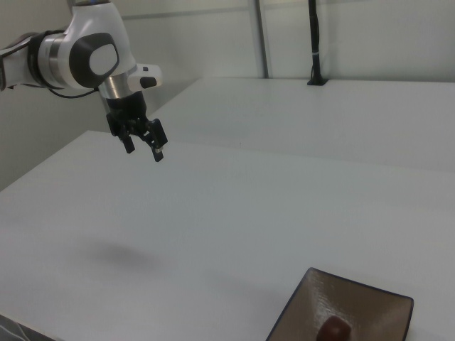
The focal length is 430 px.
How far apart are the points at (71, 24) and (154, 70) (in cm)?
18.1
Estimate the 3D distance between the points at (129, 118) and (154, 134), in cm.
6.2
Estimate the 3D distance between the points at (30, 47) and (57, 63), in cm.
7.3
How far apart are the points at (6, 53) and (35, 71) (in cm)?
5.2
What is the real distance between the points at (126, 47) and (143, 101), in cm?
12.3
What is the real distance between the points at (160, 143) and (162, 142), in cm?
0.7
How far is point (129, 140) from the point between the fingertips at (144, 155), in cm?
5.2
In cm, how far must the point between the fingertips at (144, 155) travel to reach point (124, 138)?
6.0
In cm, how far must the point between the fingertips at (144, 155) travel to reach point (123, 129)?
8.0
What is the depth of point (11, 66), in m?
0.742
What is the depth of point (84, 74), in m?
0.744
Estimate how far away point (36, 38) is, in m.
0.776
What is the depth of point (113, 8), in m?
0.799
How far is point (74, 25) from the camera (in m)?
0.759
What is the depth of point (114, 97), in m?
0.865
